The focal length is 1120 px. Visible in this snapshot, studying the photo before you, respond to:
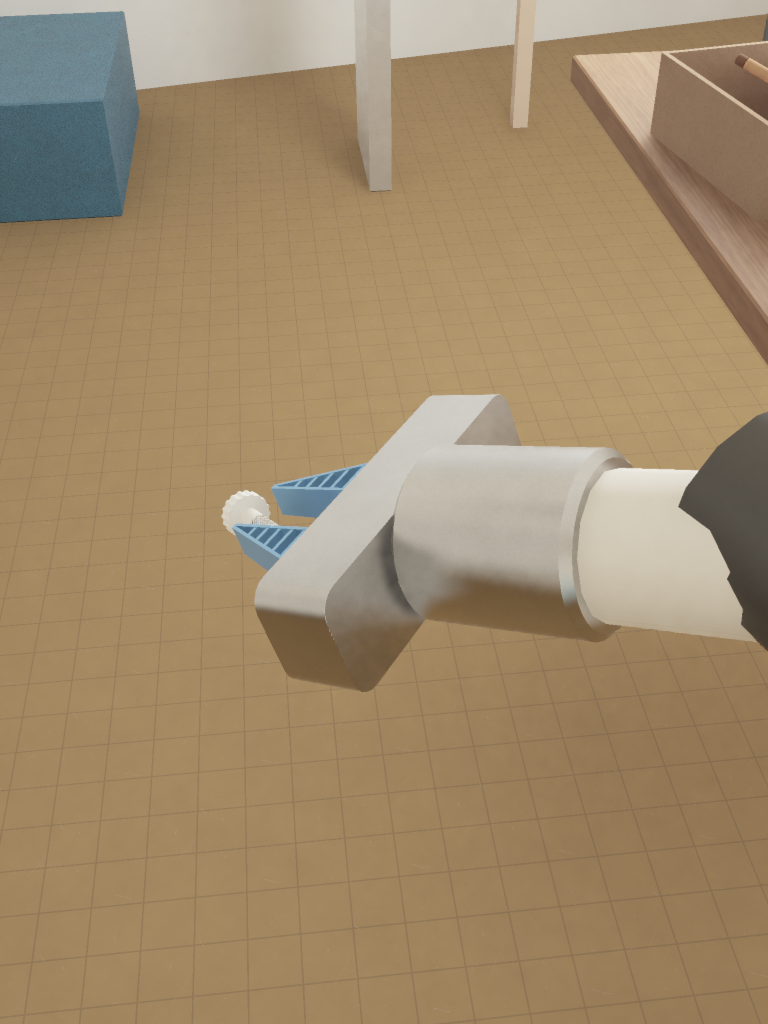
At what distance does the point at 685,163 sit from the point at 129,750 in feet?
2.946

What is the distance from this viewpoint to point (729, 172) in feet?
3.106

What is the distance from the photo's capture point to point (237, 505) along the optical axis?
452mm

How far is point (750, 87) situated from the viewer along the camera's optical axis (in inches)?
41.78

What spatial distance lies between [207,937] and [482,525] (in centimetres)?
93.7

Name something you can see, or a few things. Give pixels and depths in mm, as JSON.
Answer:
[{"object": "bolt", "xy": [246, 510], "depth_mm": 454}]

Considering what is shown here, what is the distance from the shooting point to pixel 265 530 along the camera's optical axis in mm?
428

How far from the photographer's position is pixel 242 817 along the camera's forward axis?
4.157 ft

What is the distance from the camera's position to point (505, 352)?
6.643ft

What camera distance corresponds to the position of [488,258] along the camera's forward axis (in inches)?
90.81

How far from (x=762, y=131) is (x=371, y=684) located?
0.700m

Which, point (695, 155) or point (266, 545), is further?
point (695, 155)

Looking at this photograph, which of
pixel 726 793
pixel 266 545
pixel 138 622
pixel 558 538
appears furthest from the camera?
pixel 138 622

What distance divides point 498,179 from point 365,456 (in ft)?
3.651

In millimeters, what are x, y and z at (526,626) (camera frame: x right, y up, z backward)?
(46, -37, -361)

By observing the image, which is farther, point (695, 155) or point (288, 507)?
point (695, 155)

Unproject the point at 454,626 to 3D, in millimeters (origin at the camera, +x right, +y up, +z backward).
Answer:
(94, -153, -1495)

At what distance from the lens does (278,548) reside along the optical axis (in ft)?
1.361
